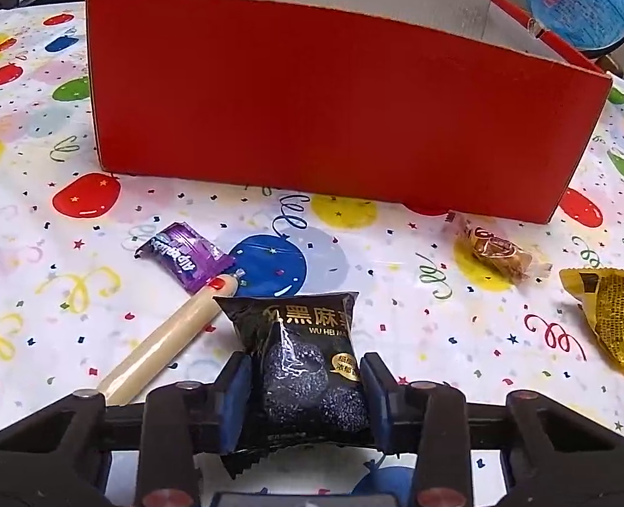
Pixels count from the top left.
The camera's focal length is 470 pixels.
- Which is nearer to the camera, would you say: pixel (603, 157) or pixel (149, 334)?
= pixel (149, 334)
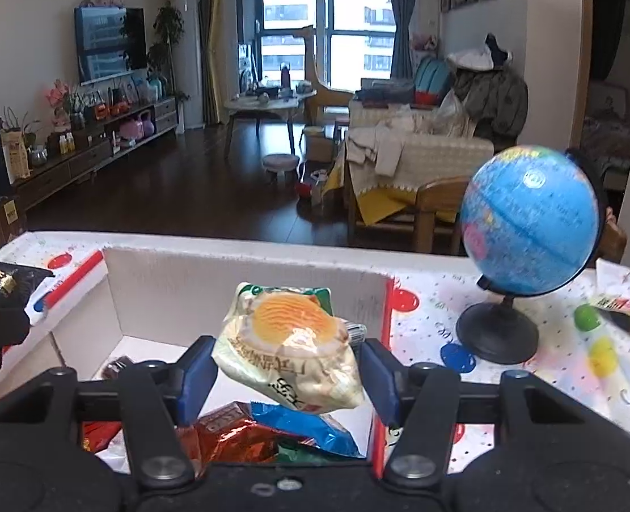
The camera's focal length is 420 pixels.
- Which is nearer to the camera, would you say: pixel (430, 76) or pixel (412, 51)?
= pixel (430, 76)
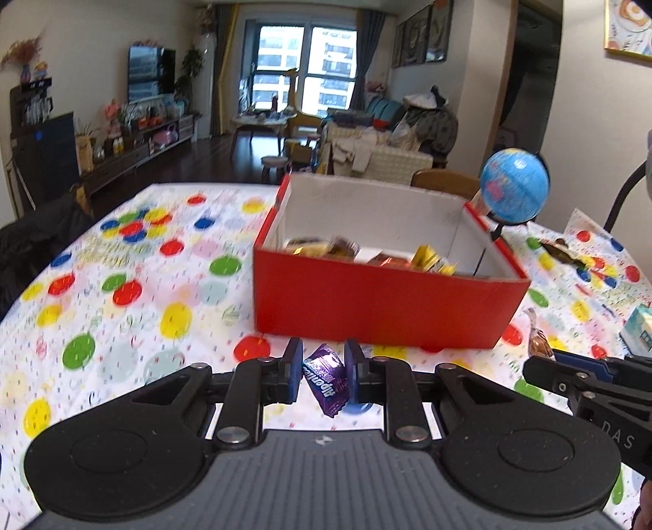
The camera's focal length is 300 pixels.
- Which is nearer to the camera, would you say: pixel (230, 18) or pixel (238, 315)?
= pixel (238, 315)
